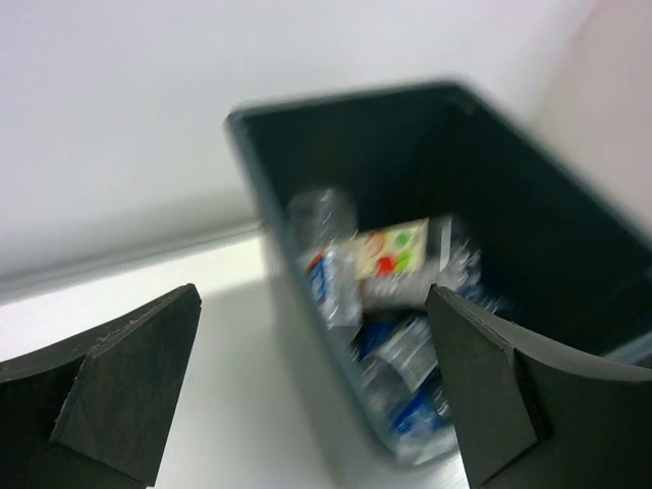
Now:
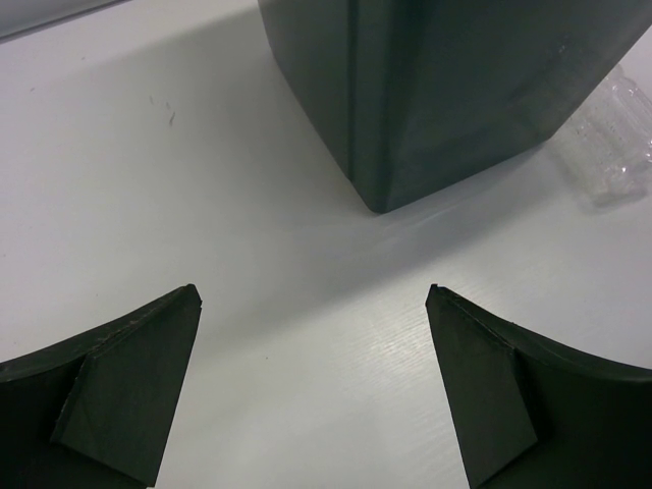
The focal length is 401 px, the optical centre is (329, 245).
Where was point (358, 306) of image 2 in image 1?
out of view
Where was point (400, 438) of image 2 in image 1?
out of view
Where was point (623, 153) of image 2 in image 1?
hidden
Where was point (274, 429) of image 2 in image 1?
out of view
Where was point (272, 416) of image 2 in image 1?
out of view
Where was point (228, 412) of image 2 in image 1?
out of view
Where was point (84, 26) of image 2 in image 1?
[131, 287]
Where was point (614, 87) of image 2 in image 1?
hidden
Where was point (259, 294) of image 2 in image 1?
out of view
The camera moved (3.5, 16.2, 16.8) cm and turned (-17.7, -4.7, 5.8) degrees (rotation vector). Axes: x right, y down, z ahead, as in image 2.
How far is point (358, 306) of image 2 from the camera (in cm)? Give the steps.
Match in image 1: out of view, so can't triangulate
Estimated depth: about 32.9 cm
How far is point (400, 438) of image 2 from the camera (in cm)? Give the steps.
Match in image 1: out of view, so can't triangulate
Estimated depth: about 29.0 cm
